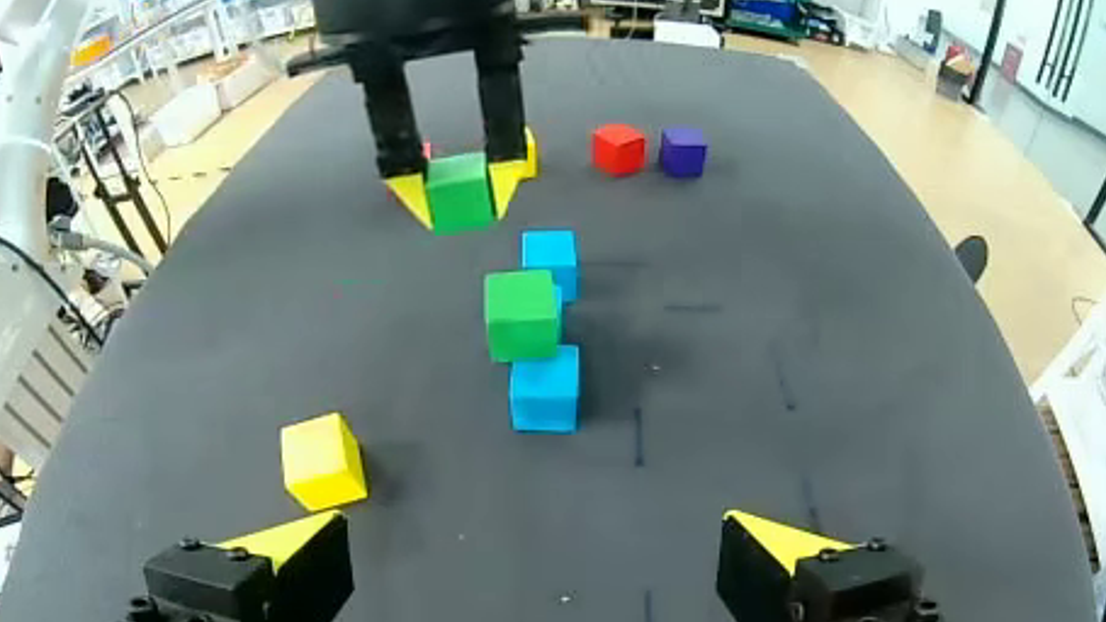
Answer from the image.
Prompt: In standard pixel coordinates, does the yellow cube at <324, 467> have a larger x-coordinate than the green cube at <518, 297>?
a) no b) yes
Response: a

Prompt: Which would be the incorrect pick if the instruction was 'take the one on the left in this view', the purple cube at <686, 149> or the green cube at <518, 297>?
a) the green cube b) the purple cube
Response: b

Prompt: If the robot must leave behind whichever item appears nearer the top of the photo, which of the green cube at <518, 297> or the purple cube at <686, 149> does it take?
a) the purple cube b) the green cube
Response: b

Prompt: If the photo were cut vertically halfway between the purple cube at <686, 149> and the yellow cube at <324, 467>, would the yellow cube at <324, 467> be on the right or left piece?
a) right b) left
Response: b

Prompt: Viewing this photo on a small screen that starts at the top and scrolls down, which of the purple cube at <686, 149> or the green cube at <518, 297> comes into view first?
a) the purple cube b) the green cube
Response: a

